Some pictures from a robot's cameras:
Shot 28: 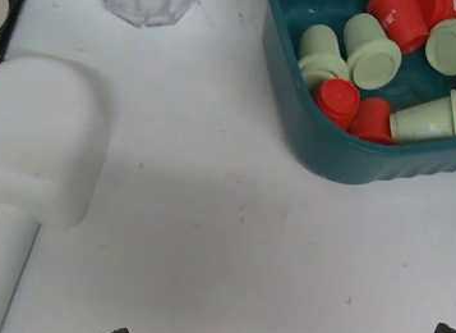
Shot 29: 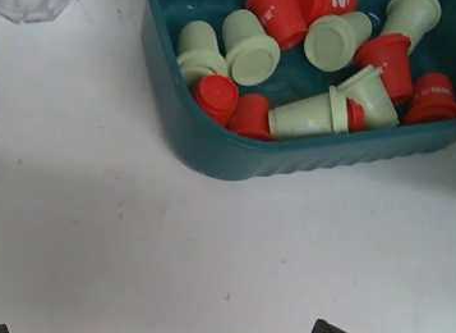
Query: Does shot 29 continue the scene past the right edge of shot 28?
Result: yes
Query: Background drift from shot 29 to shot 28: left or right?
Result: right
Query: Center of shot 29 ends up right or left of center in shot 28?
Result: right
